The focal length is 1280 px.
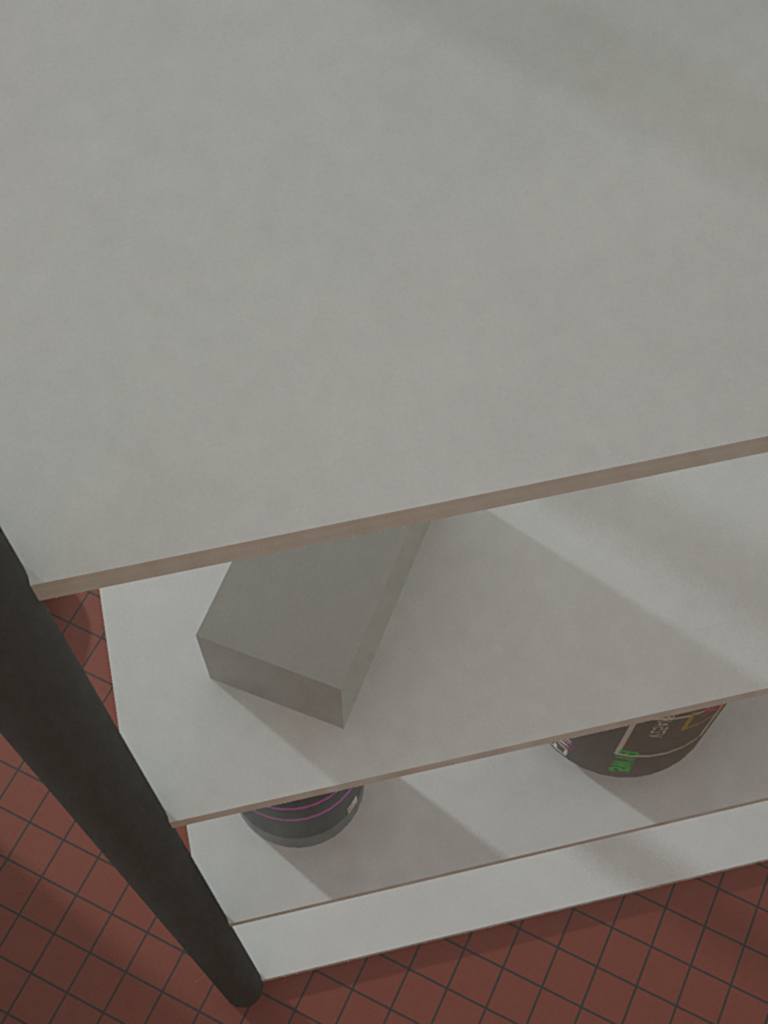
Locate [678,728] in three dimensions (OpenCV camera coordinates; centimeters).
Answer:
(10.0, 7.3, 43.4)

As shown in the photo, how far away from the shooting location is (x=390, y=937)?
606 millimetres

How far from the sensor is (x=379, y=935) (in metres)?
0.606

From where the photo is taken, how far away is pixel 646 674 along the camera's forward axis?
35.0 centimetres

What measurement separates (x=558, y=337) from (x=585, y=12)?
0.080 meters

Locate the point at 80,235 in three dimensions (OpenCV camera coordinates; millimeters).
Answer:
(-54, -50, 230)

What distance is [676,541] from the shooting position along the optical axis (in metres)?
0.369

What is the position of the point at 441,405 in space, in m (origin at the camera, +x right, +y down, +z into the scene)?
(0.010, -0.018, 0.214)

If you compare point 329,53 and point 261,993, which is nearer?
point 329,53

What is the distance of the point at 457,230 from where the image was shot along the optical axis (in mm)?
231

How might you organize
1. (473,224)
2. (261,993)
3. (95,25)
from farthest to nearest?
1. (261,993)
2. (95,25)
3. (473,224)

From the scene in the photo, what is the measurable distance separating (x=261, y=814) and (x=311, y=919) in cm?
19.1

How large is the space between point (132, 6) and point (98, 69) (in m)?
0.018

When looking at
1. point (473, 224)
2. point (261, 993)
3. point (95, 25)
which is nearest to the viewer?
point (473, 224)

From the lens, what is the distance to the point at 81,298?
0.733ft

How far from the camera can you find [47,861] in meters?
0.627

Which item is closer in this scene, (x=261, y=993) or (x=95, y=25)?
(x=95, y=25)

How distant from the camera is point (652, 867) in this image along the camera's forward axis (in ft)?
2.038

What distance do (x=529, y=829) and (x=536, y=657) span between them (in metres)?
0.151

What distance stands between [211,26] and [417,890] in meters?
0.459

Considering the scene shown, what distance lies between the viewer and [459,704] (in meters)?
0.346
